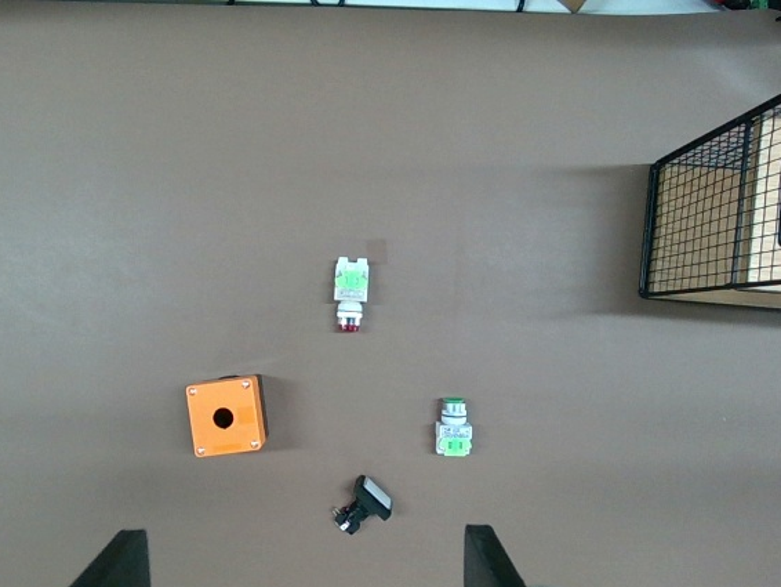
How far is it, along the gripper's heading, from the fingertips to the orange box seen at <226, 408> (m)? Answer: Roughly 0.404 meters.
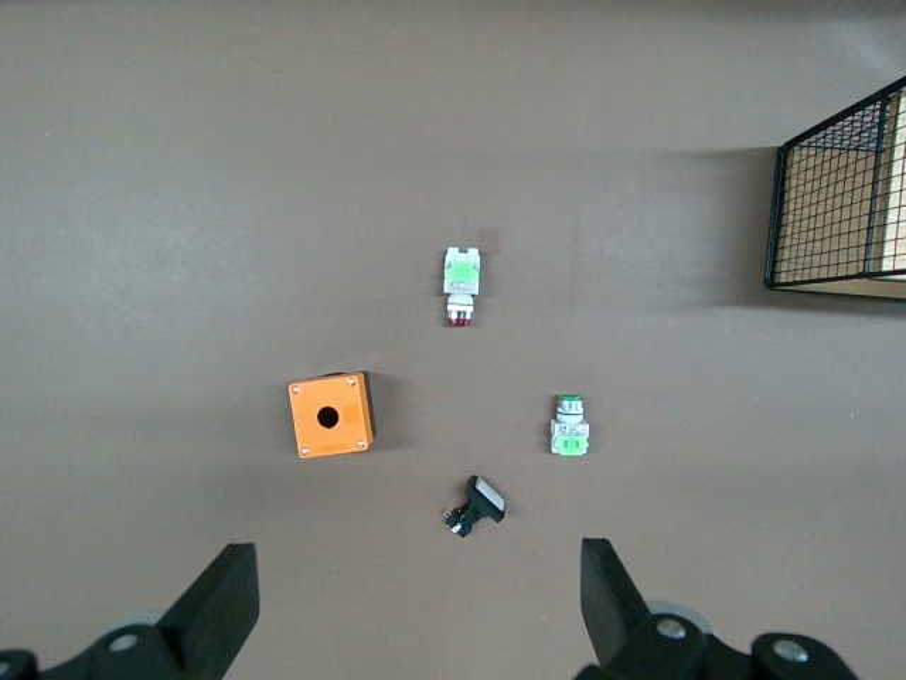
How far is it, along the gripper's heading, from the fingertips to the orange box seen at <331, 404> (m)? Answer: Roughly 0.389 meters.
